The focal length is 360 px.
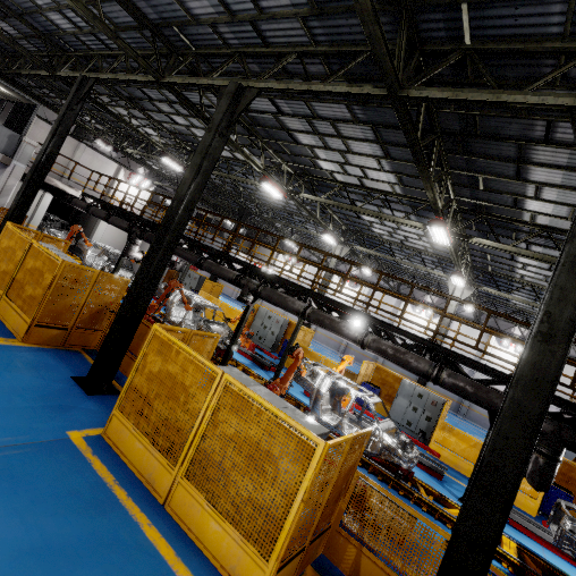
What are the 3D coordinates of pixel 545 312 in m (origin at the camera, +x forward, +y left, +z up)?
(4.58, -3.27, -0.29)

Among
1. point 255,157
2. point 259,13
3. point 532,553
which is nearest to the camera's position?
point 259,13

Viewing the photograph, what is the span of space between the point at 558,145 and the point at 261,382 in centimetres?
1202

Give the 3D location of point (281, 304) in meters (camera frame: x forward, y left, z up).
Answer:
(11.62, 0.19, -0.47)

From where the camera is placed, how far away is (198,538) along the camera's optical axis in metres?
5.61

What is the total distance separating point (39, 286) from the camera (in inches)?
374

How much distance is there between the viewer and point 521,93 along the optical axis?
5.40m

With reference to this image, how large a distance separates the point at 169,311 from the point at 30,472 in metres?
11.1

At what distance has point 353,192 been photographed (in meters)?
16.3

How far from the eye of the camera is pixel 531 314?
2480 centimetres

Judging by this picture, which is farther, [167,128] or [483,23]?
[167,128]

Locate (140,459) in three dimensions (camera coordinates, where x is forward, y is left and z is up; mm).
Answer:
(6498, 2518, -2895)

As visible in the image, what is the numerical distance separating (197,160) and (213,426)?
598 centimetres

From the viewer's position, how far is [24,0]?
1177 centimetres

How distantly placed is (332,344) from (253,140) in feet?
88.3

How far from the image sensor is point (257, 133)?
14285mm

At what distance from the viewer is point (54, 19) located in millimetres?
12205

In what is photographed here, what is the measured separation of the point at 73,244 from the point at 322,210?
1692 cm

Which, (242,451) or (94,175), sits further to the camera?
(94,175)

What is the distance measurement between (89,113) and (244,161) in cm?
1218

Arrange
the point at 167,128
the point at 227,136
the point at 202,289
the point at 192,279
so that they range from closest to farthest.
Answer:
the point at 227,136 < the point at 167,128 < the point at 202,289 < the point at 192,279

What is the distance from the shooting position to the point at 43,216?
24483mm

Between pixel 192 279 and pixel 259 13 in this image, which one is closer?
pixel 259 13
